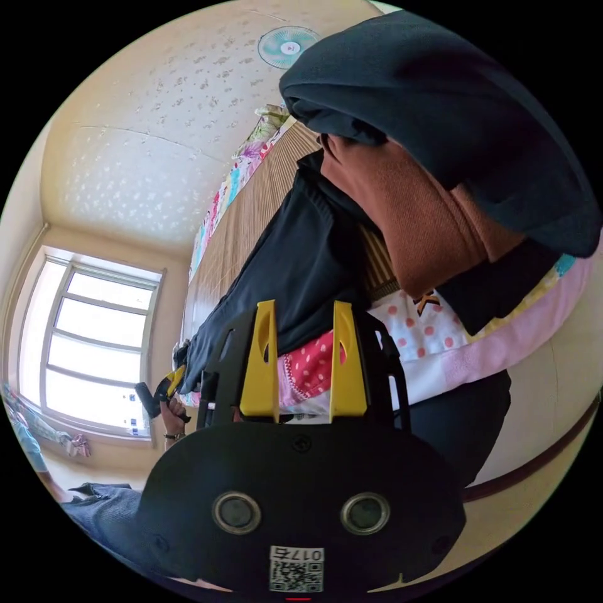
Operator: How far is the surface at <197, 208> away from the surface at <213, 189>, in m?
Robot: approximately 0.31 meters
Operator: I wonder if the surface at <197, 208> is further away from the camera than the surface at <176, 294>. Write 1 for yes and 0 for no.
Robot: 0
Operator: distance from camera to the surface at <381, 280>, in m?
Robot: approximately 0.18 meters
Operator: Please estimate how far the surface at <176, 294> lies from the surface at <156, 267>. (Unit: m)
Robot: approximately 0.49 meters
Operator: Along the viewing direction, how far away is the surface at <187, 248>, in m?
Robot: approximately 1.99 meters
